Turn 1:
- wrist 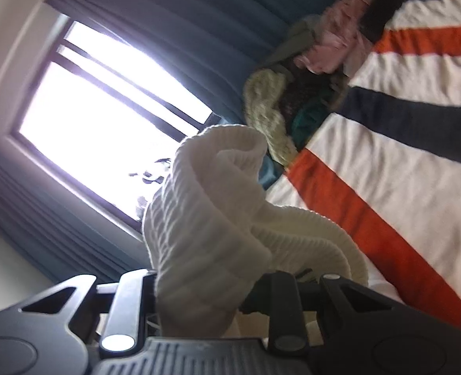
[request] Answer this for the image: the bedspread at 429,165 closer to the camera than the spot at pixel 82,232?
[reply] Yes.
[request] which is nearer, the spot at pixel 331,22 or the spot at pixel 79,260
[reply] The spot at pixel 331,22.
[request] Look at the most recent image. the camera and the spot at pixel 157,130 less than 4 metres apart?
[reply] Yes.
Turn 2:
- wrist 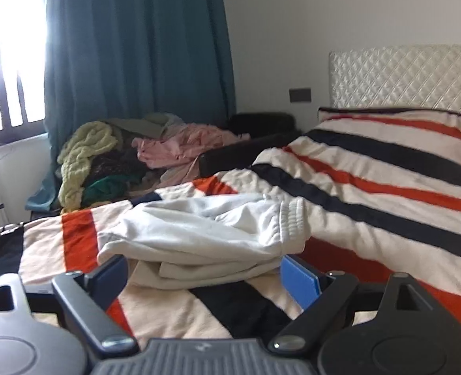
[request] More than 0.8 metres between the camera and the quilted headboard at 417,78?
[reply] Yes.
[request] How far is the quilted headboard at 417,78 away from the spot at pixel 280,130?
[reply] ~1.01 metres.
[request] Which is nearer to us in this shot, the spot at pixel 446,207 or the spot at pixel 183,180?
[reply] The spot at pixel 446,207.
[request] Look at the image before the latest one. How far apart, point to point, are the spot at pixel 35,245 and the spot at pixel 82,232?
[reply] ~0.51 metres.
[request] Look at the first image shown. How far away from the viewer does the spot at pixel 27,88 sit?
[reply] ~1.88 metres.
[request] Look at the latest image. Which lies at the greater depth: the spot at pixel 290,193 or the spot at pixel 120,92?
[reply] The spot at pixel 120,92.
